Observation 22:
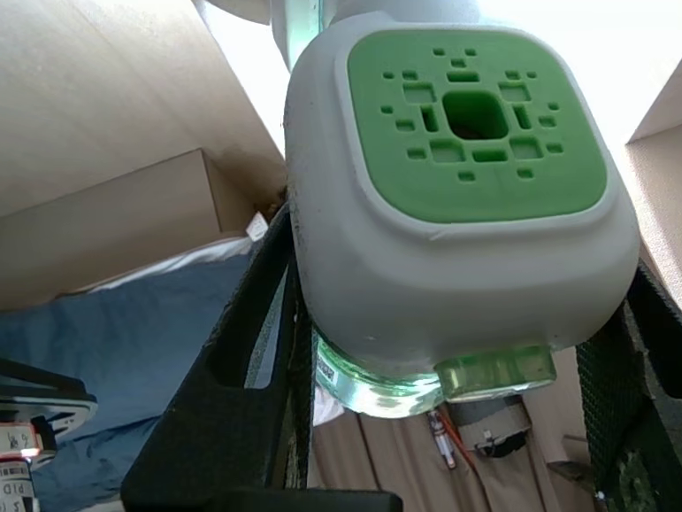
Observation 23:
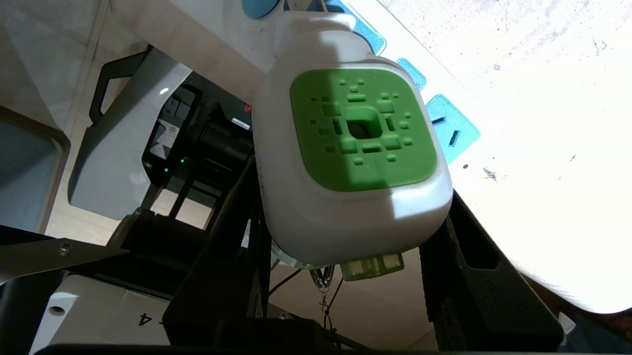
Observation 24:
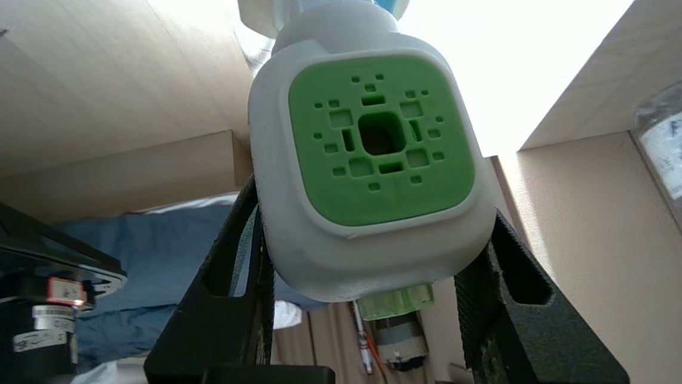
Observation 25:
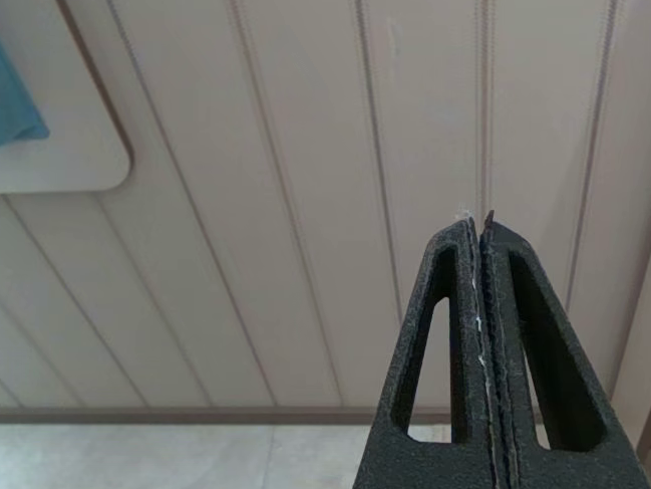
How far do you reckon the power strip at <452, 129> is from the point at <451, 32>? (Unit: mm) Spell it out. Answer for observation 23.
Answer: forty-eight millimetres
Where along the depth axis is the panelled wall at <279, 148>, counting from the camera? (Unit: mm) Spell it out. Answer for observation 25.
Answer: seven hundred two millimetres
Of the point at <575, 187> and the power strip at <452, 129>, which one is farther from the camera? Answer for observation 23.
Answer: the point at <575, 187>
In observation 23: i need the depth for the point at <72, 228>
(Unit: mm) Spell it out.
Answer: one thousand one hundred forty-four millimetres
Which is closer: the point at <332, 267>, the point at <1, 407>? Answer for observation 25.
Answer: the point at <332, 267>
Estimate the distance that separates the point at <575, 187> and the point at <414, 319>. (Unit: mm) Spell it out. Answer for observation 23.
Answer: one thousand six hundred twelve millimetres
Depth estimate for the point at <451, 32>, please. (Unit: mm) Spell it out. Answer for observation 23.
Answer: one hundred fifty-five millimetres
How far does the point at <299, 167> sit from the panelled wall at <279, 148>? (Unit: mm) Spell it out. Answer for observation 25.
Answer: thirty millimetres
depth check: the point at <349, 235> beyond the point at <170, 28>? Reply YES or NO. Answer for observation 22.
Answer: NO
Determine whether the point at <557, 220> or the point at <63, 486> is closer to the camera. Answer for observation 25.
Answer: the point at <557, 220>
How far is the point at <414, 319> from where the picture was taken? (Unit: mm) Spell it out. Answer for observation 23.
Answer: one thousand six hundred seven millimetres
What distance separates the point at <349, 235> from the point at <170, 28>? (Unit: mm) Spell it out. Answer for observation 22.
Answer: one thousand two hundred fifty-five millimetres
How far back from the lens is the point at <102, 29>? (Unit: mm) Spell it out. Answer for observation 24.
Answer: one thousand fifty-three millimetres
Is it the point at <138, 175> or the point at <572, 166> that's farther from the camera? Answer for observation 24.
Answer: the point at <138, 175>
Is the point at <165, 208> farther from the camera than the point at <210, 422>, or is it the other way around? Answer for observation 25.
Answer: the point at <210, 422>
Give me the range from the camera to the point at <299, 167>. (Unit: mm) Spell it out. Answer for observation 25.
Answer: seven hundred sixteen millimetres
